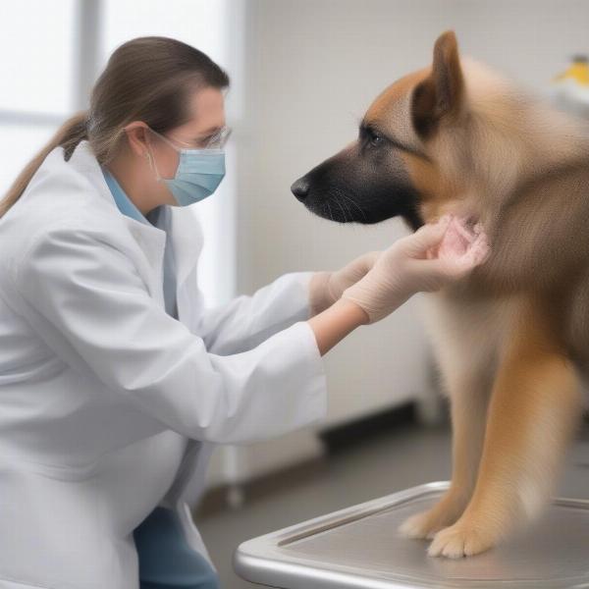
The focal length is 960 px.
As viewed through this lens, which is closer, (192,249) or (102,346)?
(102,346)

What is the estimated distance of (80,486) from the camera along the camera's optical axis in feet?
4.09

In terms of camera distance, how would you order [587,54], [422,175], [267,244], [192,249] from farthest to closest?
[267,244] > [587,54] > [192,249] > [422,175]

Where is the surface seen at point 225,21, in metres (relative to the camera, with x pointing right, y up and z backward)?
(-0.24, 0.94, -3.27)

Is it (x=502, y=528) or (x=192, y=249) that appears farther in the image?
(x=192, y=249)

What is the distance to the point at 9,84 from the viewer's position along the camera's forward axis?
8.27 feet

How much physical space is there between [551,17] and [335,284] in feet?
5.87

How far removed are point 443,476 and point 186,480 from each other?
2018 mm

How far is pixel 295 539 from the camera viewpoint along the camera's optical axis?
121 centimetres

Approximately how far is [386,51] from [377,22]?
11 cm

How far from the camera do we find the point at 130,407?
1241mm

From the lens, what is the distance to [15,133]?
100 inches

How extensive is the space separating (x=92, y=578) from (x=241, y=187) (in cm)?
226

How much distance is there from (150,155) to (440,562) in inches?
26.4

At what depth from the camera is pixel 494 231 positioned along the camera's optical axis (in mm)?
1212

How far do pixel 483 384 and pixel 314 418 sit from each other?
0.25m

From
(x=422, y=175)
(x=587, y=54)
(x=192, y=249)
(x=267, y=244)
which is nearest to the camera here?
(x=422, y=175)

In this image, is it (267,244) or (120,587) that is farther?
(267,244)

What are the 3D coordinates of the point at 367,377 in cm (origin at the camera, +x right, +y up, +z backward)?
(28, -32, -365)

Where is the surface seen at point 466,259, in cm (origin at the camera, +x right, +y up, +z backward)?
(21, 4, -116)

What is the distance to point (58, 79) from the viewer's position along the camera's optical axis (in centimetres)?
267

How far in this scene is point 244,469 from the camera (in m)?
3.36

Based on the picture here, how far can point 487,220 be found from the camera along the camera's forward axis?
4.03ft
